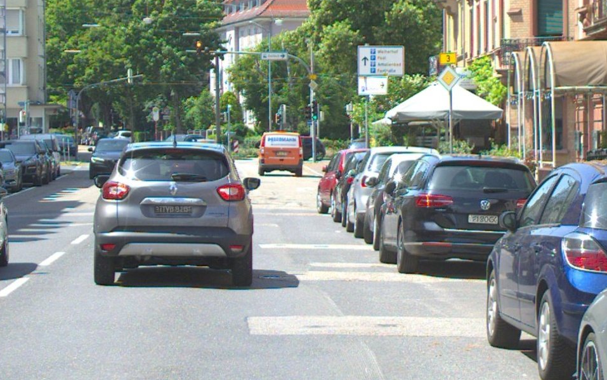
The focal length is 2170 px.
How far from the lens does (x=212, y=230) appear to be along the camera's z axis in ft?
74.9

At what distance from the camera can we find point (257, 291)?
23.3 m

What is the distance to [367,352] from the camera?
1673 cm

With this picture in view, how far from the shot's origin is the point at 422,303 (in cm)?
2229

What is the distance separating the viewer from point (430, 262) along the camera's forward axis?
2605 centimetres

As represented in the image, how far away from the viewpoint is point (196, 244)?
2284cm

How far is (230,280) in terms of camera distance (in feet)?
83.3

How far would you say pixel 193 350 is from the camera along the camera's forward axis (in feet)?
54.7

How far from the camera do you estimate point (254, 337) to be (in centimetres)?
1800
